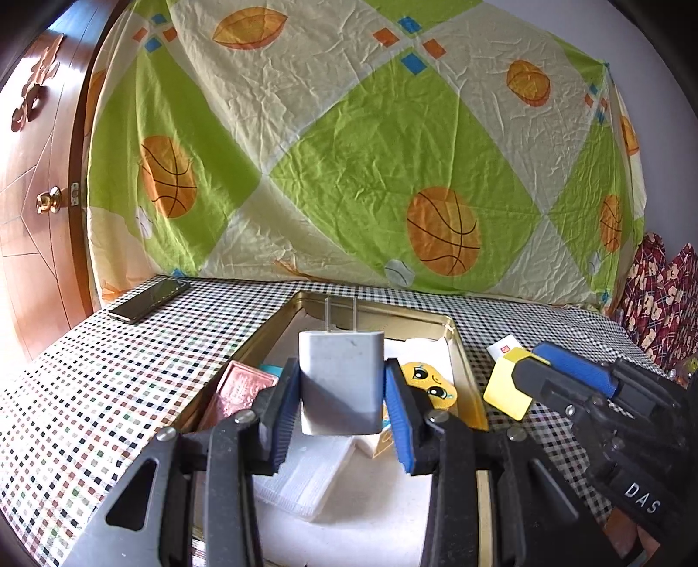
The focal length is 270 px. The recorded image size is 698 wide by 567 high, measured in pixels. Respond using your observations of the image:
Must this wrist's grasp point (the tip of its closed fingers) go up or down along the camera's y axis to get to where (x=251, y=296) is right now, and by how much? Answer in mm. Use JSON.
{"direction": "up", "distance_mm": 38}

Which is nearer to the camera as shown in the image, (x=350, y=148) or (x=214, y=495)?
(x=214, y=495)

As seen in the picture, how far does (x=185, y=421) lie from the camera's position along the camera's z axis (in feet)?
0.45

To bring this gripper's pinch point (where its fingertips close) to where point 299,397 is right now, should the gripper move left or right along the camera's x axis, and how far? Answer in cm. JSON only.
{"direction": "left", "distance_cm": 1.8}

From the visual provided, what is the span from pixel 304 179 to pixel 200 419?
375 millimetres

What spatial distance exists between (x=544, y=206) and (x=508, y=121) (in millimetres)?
190

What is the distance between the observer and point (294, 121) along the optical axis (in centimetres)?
35.3

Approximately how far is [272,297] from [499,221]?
17.22 inches

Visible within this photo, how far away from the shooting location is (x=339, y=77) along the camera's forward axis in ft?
1.06

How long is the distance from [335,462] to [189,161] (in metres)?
0.49

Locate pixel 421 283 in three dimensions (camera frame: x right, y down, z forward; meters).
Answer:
(0.153, -0.028, 0.493)

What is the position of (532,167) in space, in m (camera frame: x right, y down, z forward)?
(0.379, -0.260, 0.381)

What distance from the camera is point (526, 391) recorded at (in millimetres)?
101

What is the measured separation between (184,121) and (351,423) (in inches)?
20.50

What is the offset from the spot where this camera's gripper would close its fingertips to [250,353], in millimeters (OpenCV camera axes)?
(-81, 15, 94)

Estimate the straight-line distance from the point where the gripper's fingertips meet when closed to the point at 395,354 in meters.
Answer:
0.19

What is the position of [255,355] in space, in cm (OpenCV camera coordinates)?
(-8.0, 5.3, 23.5)

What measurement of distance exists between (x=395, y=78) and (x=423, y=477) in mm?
525

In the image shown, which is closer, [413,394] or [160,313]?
[413,394]

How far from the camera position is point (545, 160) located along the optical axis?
1.223 feet

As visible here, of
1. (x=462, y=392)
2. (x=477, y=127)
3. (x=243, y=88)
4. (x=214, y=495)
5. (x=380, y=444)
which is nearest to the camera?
(x=214, y=495)

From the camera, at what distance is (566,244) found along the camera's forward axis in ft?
1.45

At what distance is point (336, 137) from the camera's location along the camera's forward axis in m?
0.37

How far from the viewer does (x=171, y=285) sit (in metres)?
0.41

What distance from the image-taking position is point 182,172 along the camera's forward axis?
0.37 meters

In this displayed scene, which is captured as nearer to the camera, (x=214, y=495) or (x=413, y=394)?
(x=214, y=495)

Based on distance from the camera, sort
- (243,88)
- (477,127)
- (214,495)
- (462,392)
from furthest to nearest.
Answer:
(477,127), (243,88), (462,392), (214,495)
